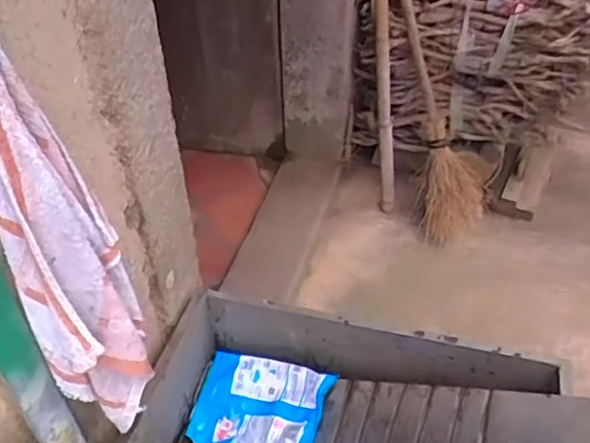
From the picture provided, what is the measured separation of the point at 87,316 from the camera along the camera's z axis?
0.599 m

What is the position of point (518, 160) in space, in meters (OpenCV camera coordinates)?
(0.860, -0.242, 2.445)

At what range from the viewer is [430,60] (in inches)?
82.71

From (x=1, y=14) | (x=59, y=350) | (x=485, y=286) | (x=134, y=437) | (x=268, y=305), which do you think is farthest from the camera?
(x=485, y=286)

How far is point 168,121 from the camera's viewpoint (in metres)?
0.814

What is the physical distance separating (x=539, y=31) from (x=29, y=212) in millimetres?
1877

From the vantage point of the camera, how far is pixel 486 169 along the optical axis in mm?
2346

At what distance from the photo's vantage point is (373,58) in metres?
2.069

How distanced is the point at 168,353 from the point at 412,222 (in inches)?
59.18

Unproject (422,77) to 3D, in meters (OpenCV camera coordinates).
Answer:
(0.441, -0.509, 2.157)

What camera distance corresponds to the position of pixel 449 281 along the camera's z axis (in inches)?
82.17

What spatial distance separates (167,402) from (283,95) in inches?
57.86

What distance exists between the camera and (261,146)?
240.9 cm

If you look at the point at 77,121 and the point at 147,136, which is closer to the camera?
the point at 77,121

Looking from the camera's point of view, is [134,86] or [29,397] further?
[134,86]

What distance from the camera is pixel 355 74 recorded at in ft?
7.268

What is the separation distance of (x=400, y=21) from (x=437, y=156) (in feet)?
1.551

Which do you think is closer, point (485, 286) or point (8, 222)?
point (8, 222)

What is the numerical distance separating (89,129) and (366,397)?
1.836ft

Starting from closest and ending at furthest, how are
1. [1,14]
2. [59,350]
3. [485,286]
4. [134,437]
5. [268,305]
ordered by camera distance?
1. [1,14]
2. [59,350]
3. [134,437]
4. [268,305]
5. [485,286]

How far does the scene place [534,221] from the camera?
231.4 centimetres

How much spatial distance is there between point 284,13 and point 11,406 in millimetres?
1692

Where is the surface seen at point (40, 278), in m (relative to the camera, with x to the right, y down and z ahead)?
(-0.240, 0.054, 0.543)
